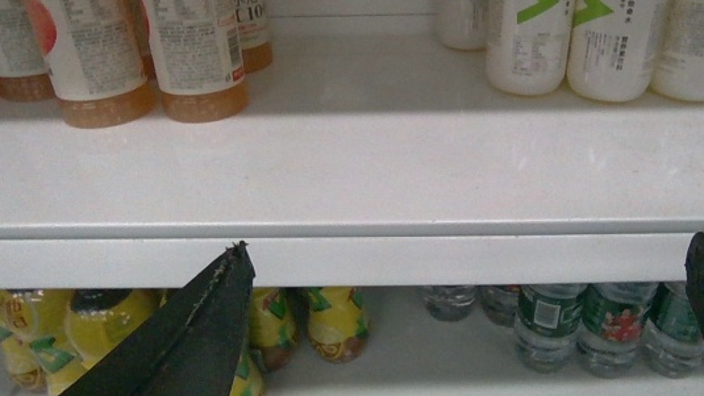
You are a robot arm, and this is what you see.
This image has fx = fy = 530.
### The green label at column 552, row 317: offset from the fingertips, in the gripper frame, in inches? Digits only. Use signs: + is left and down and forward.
-4.7, 12.7, 10.8

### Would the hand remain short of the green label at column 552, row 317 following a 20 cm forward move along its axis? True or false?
true

